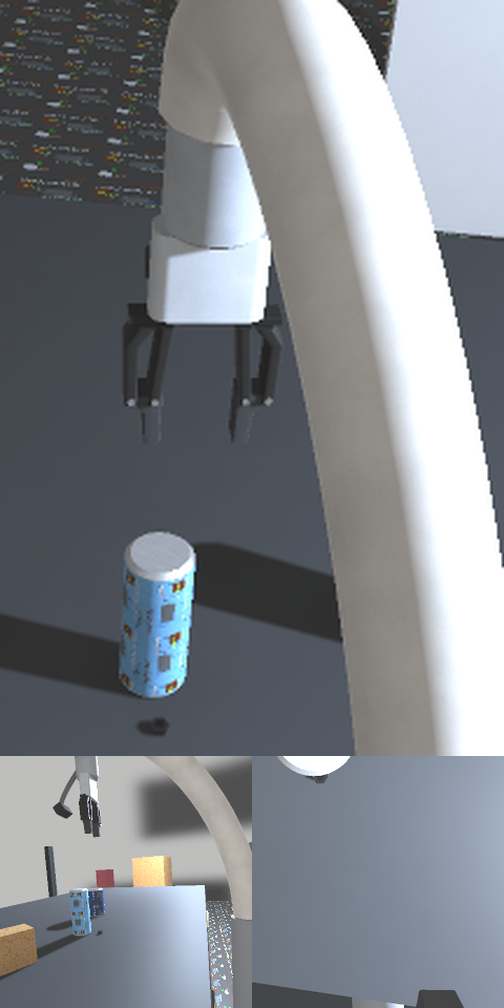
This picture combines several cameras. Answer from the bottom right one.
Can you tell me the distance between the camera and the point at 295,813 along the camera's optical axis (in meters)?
0.36

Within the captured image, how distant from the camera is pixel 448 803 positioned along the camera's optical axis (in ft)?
1.23

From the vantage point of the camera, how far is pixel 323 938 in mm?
442

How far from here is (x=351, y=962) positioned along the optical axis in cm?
46.6

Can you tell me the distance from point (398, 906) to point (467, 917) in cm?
8.5

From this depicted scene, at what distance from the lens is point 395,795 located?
0.36 metres

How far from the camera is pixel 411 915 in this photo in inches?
17.27

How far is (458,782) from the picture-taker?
365mm

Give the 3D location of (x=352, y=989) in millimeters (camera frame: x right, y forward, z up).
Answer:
(-35, 490, -146)

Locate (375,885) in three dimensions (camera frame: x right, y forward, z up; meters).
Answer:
(-0.003, 0.413, -0.004)

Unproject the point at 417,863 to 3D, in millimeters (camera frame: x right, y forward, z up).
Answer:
(43, 404, 21)

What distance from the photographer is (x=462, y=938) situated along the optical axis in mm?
464

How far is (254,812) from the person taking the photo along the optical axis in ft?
1.16
